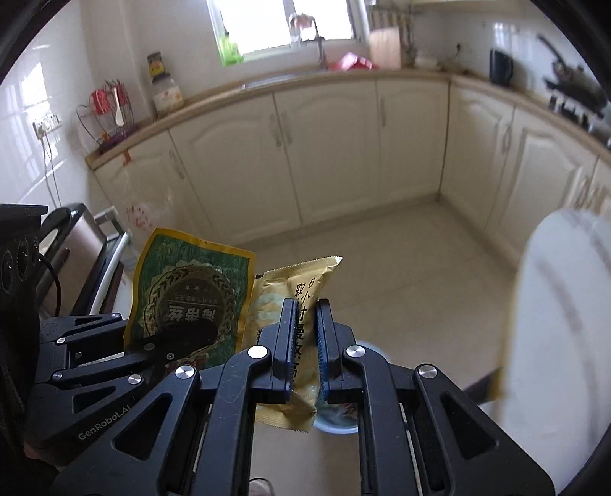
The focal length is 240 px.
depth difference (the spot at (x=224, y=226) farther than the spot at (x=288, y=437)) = 51.1 cm
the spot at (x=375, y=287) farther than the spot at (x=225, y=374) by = 89.9 cm
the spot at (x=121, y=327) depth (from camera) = 12.7 cm
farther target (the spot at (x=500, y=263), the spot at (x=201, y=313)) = the spot at (x=500, y=263)
